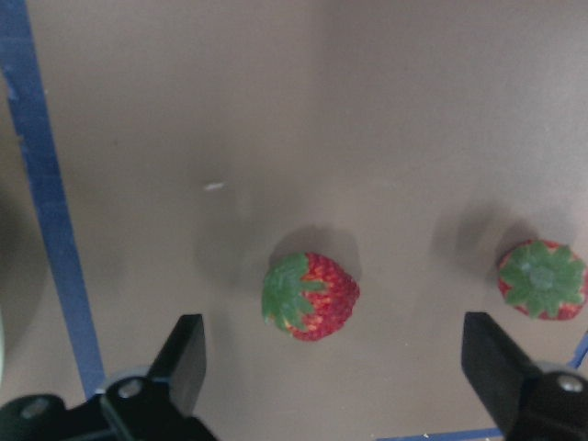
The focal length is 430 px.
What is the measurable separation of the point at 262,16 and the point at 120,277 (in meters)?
0.099

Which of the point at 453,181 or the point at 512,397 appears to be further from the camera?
the point at 453,181

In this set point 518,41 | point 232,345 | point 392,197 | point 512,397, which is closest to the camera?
point 512,397

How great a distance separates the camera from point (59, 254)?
143 mm

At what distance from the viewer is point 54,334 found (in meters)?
0.161

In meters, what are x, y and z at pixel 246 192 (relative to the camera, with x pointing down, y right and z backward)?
(-0.009, -0.018, -0.142)

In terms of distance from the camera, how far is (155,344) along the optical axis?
6.80 inches

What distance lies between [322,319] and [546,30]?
0.112m

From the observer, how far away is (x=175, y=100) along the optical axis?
0.123 m

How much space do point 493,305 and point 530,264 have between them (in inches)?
1.70

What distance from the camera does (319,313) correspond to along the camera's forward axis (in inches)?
5.53

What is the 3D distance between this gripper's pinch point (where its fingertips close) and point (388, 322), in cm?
3.9

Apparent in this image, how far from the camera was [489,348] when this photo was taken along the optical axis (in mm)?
122

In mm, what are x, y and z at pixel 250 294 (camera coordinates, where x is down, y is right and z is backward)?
(29, -20, -167)

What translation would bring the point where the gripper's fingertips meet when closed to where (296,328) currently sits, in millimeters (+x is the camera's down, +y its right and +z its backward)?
(-2, -13, 16)

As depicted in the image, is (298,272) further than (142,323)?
No

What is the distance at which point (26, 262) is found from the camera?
5.61 inches

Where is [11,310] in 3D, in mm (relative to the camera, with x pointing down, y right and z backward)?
(32, -102, -151)

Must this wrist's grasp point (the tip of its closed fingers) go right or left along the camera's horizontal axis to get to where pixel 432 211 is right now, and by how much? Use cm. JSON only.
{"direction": "right", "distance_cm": 3.7}

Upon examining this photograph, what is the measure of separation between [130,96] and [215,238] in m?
0.054

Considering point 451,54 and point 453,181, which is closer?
point 451,54

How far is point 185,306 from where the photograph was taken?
6.48 inches

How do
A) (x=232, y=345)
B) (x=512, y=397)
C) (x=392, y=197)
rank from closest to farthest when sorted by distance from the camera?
(x=512, y=397), (x=392, y=197), (x=232, y=345)

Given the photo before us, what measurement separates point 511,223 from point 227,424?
0.520ft

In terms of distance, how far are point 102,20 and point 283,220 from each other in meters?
0.079

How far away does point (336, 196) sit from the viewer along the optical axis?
14.9 cm

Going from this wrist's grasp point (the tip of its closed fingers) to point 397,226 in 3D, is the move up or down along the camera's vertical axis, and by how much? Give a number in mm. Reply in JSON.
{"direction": "up", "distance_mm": 36}
